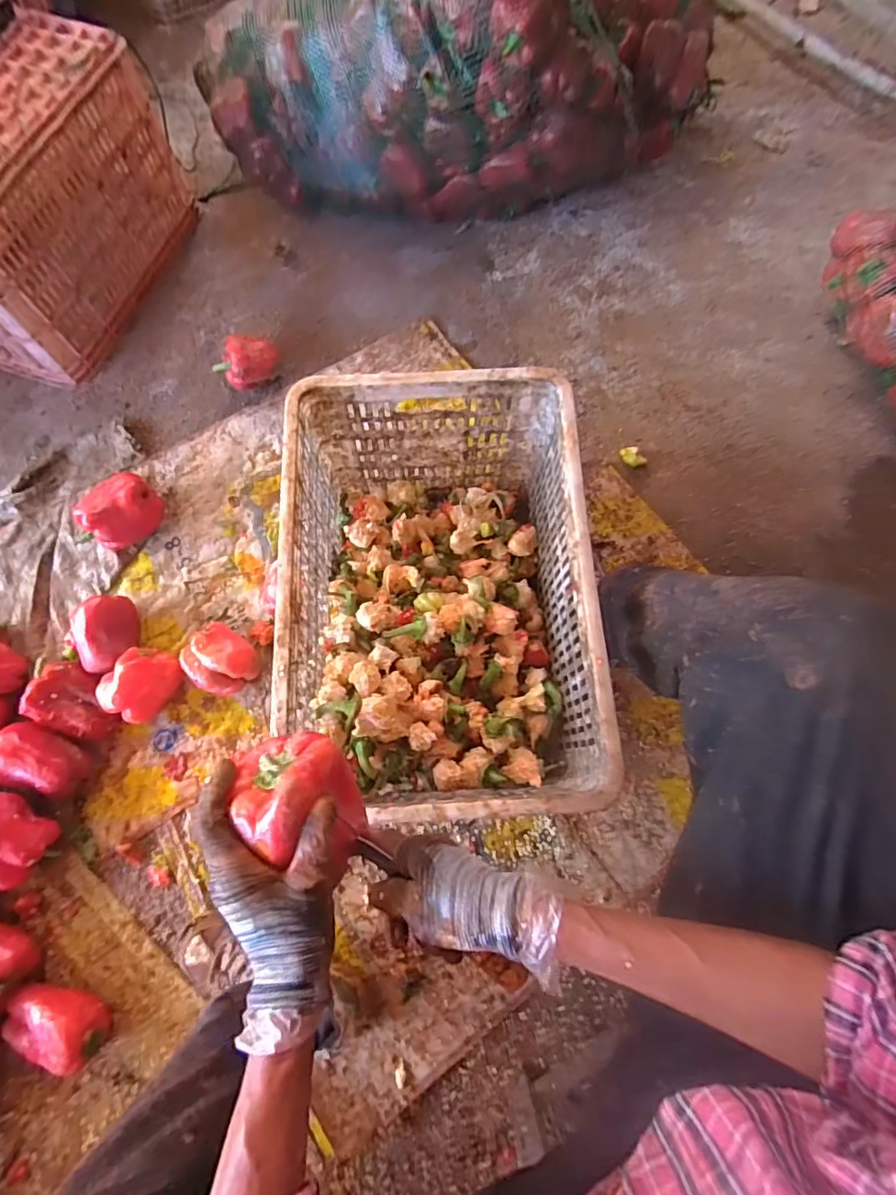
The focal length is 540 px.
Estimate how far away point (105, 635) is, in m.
0.796
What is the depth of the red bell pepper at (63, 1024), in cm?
69.8
